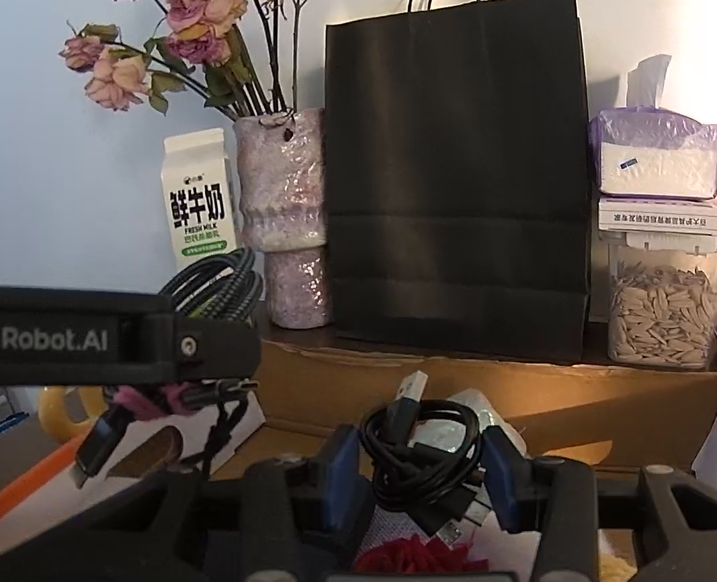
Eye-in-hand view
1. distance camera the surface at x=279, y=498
78 millimetres
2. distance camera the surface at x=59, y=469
210 millimetres
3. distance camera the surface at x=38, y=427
391 millimetres
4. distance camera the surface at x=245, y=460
323 millimetres
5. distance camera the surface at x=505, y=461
100 millimetres
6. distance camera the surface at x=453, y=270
457 millimetres
